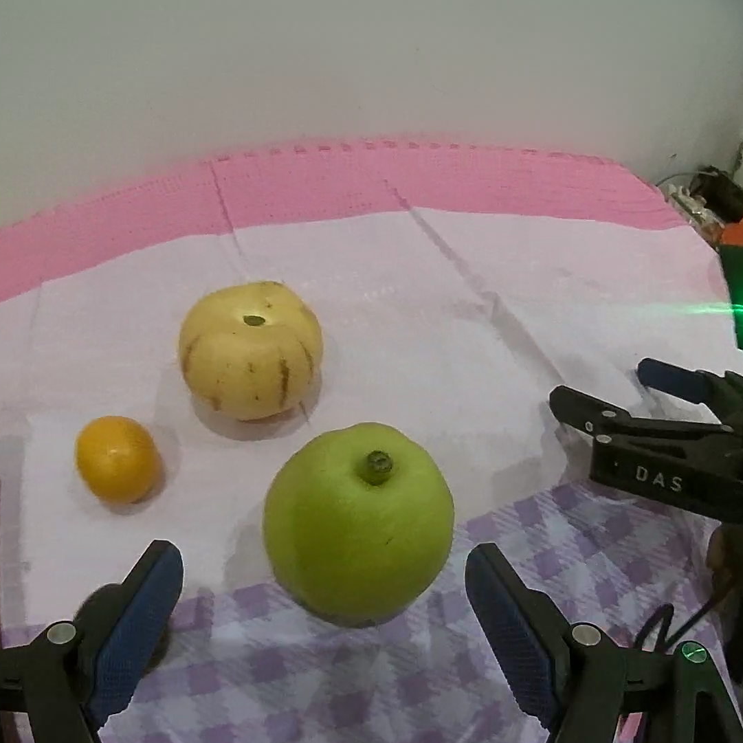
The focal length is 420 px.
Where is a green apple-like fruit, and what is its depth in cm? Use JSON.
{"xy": [359, 524], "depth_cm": 11.5}
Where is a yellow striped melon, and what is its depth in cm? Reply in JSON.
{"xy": [252, 348], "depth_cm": 16.2}
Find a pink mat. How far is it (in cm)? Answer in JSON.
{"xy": [425, 179], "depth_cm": 33.9}
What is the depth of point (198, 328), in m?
0.168
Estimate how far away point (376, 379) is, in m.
0.215
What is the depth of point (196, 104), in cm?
29.4
